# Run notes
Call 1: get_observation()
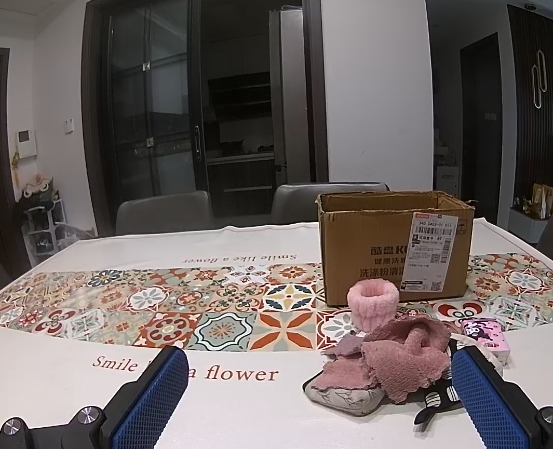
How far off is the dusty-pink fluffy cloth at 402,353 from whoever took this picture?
0.26 m
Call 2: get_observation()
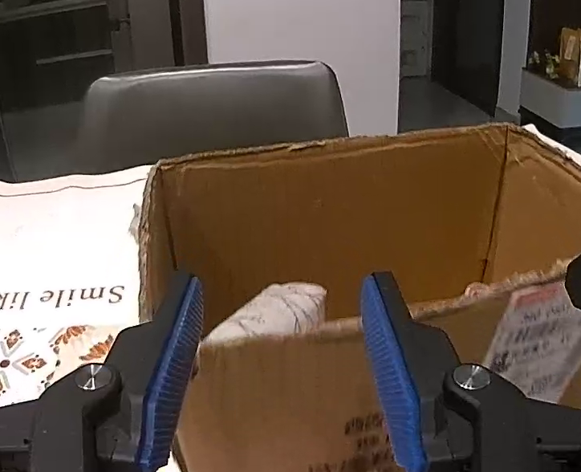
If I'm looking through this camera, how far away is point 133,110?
0.62 m
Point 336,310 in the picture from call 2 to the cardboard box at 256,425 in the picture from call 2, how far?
0.17 m
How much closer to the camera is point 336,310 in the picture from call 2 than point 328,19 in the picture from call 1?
1.10 m
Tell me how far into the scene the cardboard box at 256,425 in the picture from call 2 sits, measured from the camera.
0.17 m
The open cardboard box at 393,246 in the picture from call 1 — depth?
0.43 m
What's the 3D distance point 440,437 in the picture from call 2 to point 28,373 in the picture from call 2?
0.33 m
